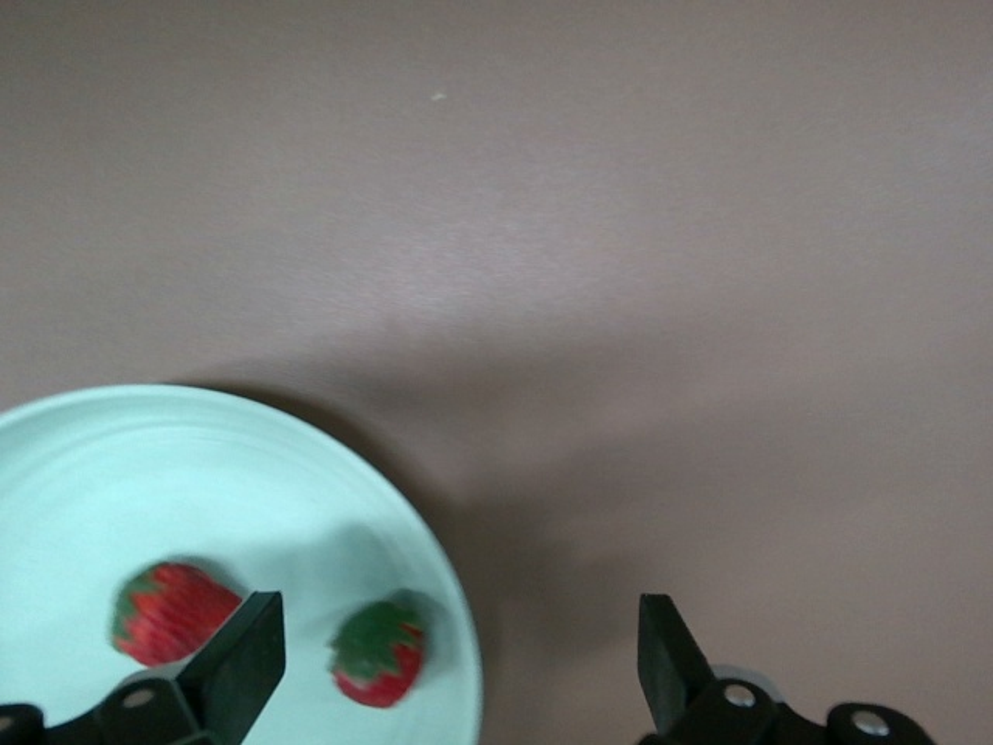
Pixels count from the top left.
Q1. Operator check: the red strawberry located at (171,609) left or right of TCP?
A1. left

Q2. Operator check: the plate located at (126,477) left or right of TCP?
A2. left

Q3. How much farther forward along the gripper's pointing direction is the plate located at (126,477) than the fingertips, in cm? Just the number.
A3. 3.1

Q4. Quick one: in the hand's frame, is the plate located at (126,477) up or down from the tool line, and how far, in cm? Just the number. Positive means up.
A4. 2.8

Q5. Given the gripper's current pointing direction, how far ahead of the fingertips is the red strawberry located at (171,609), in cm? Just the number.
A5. 1.9

